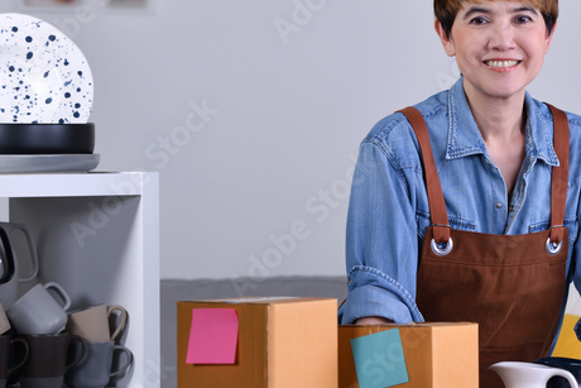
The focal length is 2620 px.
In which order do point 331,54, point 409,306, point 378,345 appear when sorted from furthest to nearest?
point 331,54 > point 409,306 > point 378,345

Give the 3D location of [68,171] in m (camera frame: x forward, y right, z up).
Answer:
(4.42, -0.37, 0.04)

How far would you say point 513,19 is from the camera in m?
3.90

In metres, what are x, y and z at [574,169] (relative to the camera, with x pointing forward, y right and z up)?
(4.15, 0.45, 0.04)

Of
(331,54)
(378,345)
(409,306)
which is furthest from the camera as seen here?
(331,54)

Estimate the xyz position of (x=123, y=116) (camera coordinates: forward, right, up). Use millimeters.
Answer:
(8476, -537, 248)

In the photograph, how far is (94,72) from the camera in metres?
8.55

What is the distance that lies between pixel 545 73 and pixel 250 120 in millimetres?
984

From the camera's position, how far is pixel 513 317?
419 cm

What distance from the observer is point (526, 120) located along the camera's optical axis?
4163 millimetres

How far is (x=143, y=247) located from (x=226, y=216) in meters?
4.04

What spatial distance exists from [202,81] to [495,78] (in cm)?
453

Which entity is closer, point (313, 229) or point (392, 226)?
point (392, 226)

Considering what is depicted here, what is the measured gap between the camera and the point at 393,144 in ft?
13.2

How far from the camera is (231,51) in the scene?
840 cm

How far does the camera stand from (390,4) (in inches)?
325

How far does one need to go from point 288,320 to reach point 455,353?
239 millimetres

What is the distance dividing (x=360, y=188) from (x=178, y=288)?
3.73 meters

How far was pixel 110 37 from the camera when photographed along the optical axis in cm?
850

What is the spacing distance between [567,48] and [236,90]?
1.10 meters

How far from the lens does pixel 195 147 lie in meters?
8.43

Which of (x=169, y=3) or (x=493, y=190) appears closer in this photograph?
(x=493, y=190)

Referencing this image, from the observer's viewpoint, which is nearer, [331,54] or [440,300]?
[440,300]
